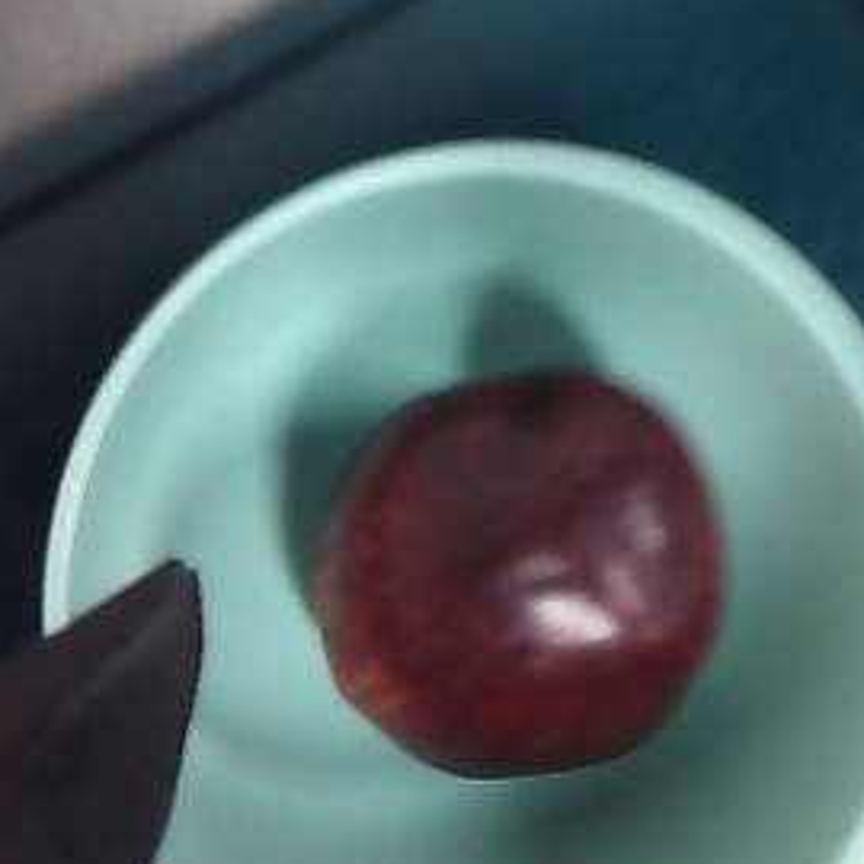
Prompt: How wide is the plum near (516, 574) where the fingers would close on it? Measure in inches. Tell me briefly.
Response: Width-wise, the plum near (516, 574) comes in at 2.4 in.

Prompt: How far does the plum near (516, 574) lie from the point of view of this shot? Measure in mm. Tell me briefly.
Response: The distance from the camera to the plum near (516, 574) is 207 mm.

